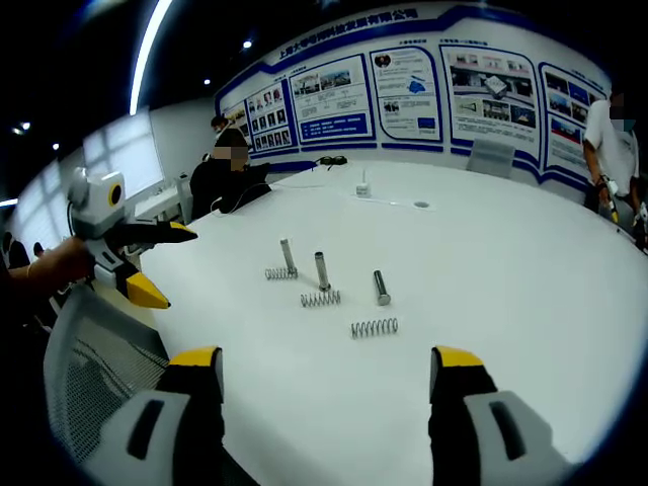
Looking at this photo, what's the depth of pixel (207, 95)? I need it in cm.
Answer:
326.3 centimeters.
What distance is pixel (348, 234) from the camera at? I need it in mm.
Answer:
423 millimeters.
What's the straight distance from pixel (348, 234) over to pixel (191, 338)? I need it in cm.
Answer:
33.7 centimeters.
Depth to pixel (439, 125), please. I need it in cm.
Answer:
160.5 centimeters.
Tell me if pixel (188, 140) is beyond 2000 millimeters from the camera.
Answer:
Yes.
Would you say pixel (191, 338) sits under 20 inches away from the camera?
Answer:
Yes.
